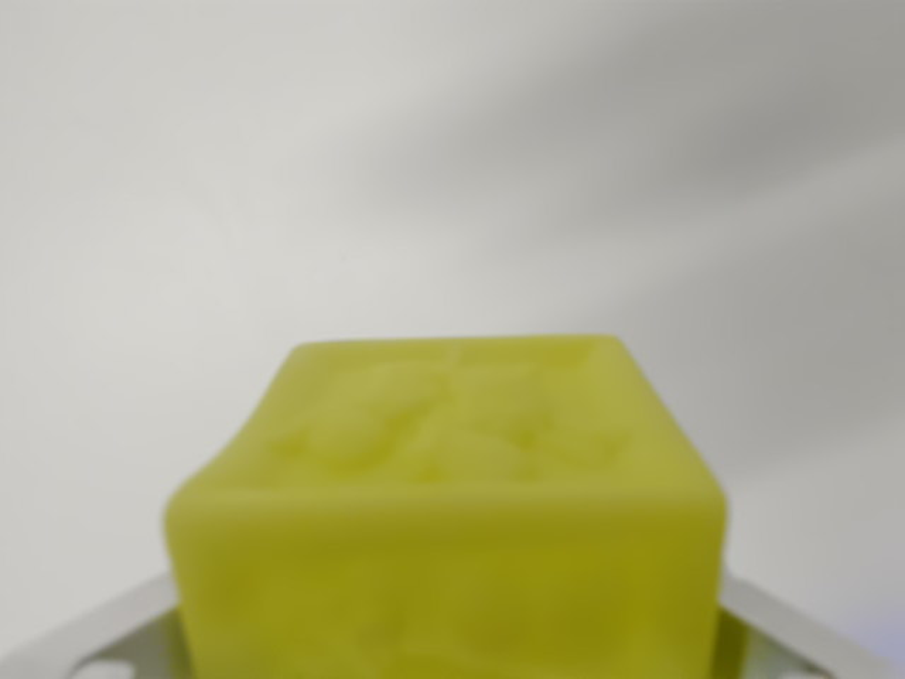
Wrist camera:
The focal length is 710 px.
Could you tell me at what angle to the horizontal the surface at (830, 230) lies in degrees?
0°

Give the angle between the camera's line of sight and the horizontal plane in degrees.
74°

